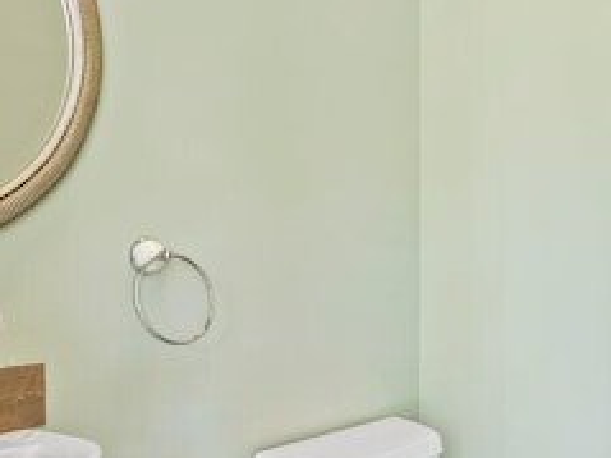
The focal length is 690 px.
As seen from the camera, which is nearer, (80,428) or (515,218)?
(80,428)

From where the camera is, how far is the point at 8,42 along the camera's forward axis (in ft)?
3.86

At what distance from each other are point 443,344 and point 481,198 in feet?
1.33

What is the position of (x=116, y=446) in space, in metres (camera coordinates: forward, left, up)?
(1.25, 0.34, -0.40)

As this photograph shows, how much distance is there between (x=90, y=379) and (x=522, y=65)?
1.25 metres

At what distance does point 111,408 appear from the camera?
4.08 feet

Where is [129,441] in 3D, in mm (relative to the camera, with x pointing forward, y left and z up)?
(1265, 326, -397)

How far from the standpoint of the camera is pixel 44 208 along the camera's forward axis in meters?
1.18

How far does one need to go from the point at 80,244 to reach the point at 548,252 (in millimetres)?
1078

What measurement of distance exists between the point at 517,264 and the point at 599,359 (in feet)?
0.98

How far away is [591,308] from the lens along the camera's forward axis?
62.2 inches

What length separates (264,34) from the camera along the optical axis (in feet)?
5.11

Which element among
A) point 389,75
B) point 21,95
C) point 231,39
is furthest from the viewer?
point 389,75

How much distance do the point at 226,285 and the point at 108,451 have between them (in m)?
0.40

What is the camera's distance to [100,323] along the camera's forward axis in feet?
4.06

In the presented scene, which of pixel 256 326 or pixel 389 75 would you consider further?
pixel 389 75

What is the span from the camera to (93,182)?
125 centimetres

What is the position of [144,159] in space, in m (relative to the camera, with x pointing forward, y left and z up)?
(1.33, 0.30, 0.13)

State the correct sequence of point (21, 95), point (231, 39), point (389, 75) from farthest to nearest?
point (389, 75) → point (231, 39) → point (21, 95)

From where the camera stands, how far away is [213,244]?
143cm

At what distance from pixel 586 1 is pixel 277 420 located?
47.6 inches

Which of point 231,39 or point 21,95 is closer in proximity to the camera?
point 21,95

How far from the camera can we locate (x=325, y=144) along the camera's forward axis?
5.51 feet
